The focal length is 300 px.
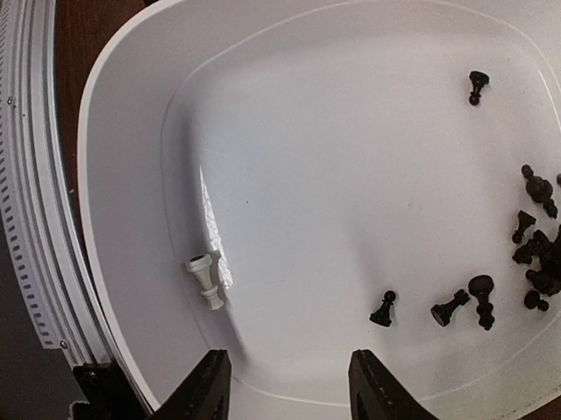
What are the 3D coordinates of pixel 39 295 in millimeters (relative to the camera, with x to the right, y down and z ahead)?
(-259, 93, 231)

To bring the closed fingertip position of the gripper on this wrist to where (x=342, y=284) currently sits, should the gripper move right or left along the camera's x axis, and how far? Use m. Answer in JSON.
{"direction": "right", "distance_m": 0.037}

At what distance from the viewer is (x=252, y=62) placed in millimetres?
192

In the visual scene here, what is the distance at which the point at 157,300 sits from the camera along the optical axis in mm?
168

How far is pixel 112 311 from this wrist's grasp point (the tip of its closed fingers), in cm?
10.2

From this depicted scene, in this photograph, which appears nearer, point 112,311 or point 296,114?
point 112,311

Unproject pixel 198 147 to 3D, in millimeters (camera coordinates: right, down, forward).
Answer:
(-61, -43, 201)

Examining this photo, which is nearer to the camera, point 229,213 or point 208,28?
point 208,28

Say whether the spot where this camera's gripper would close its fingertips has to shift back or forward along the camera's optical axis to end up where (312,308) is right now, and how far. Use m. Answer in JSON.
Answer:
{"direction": "forward", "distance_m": 0.106}

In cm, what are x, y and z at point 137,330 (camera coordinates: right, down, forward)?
(-8.4, 7.0, 14.5)

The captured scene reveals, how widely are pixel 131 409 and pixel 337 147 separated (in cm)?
31.3

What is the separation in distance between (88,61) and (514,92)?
1.201 feet

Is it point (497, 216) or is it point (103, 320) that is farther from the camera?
point (103, 320)

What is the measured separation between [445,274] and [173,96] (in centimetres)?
22.9

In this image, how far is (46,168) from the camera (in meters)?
0.22

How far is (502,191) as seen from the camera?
17.8 cm

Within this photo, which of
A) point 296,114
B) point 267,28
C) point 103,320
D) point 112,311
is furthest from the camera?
point 103,320

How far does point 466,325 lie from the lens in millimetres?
184

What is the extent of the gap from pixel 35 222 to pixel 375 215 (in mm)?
313

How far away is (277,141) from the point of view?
0.640ft

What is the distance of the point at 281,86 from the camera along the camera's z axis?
192mm

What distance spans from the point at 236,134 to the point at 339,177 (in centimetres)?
7.6

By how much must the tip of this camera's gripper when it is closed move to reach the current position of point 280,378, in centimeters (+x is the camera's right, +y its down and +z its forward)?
(-0.5, 7.4, 10.7)

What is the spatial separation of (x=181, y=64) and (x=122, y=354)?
180mm

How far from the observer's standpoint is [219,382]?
0.08m

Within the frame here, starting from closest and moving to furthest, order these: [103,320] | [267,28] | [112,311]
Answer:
1. [112,311]
2. [267,28]
3. [103,320]

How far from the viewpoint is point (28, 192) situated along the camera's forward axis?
22.4cm
